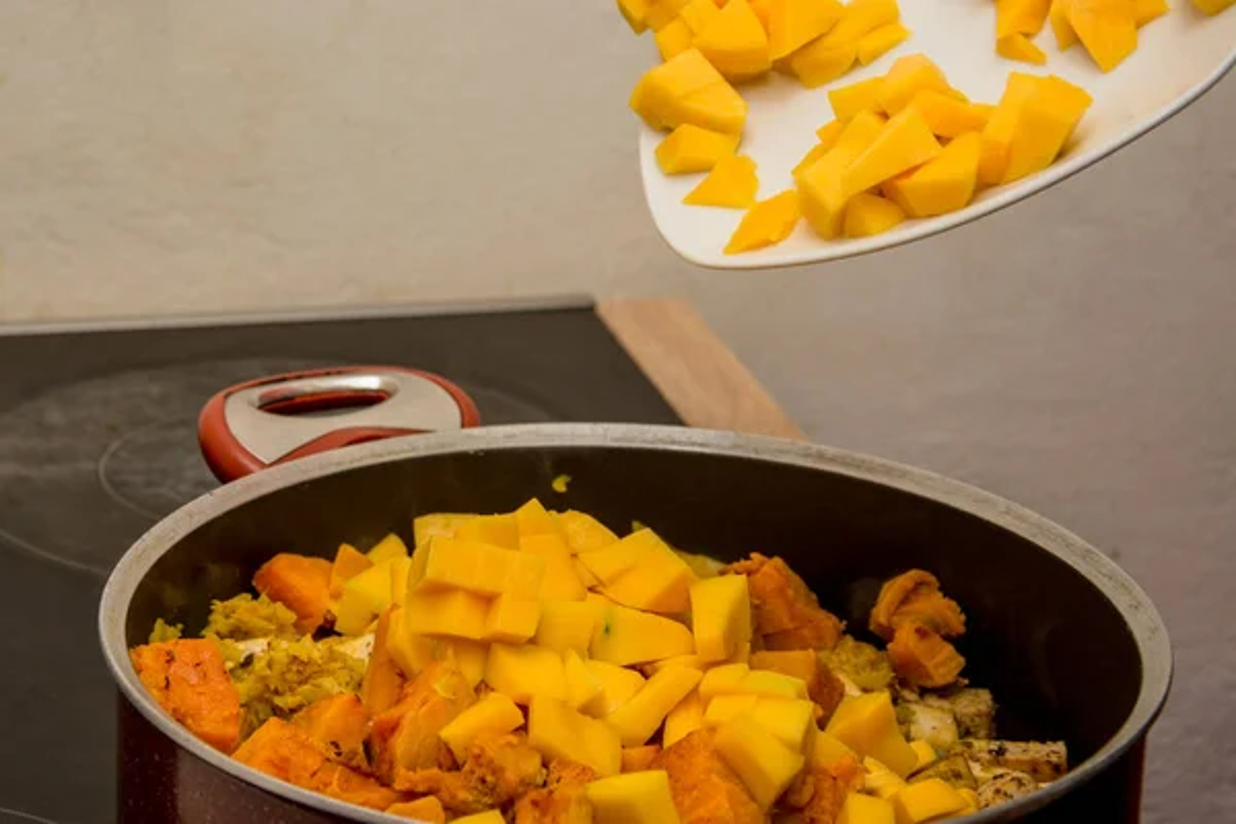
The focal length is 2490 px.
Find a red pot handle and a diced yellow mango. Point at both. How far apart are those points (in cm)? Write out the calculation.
Red pot handle: at (324, 415), depth ~ 76.5 cm
Diced yellow mango: at (474, 569), depth ~ 55.8 cm
Gap across the image ~ 6.7 cm
Depth gap = 76.5 - 55.8 = 20.7 cm
Distance = sqrt(gap across the image**2 + depth gap**2) = sqrt(6.7**2 + 20.7**2) = 21.8 cm
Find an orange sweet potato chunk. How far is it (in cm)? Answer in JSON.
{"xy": [192, 689], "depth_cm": 56.1}
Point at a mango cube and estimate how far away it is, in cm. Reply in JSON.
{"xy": [651, 705], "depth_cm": 56.0}
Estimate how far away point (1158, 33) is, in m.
0.607
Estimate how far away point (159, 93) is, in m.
0.987
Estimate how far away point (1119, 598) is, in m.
0.559
